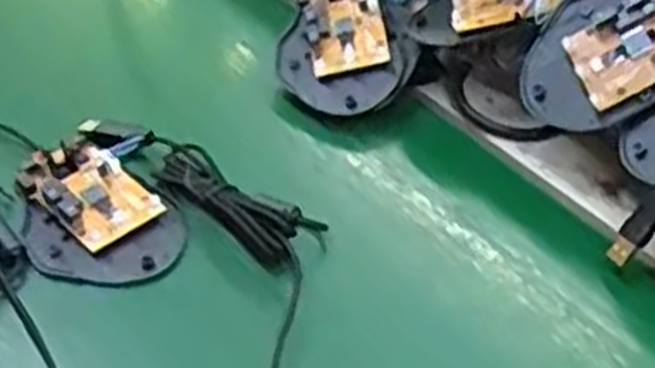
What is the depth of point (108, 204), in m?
0.485
